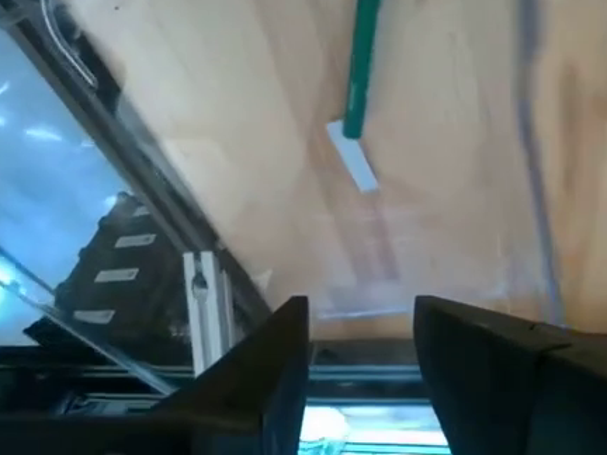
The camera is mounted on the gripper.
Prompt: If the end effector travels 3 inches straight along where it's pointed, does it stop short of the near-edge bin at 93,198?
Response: yes

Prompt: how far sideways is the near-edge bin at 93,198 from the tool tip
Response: left 15 centimetres

